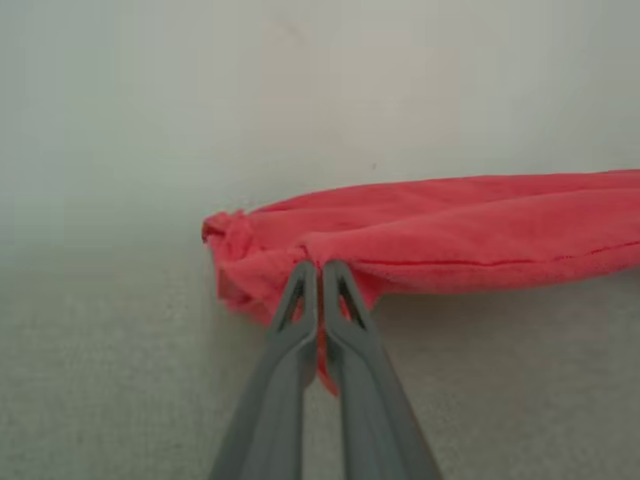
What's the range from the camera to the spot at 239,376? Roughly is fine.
170mm.
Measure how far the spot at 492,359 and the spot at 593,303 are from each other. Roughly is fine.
79mm.
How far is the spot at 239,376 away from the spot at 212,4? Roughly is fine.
312mm.
